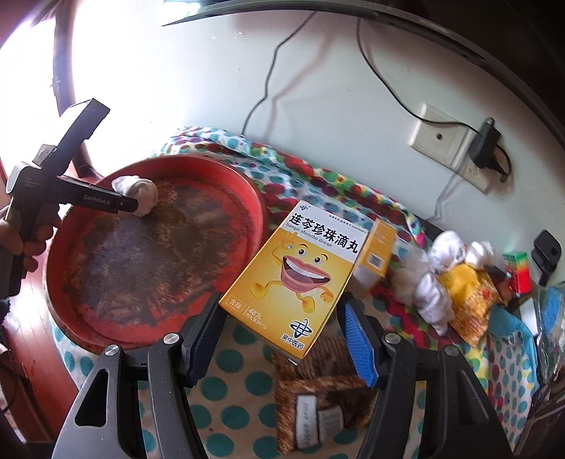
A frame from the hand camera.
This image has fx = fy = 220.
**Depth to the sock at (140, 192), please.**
Around 9.5 in

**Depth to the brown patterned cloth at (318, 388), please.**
Around 5.1 in

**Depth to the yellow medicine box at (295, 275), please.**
Around 4.4 in

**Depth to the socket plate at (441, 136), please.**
Around 10.0 in

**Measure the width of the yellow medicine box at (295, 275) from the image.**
Around 2.0 in

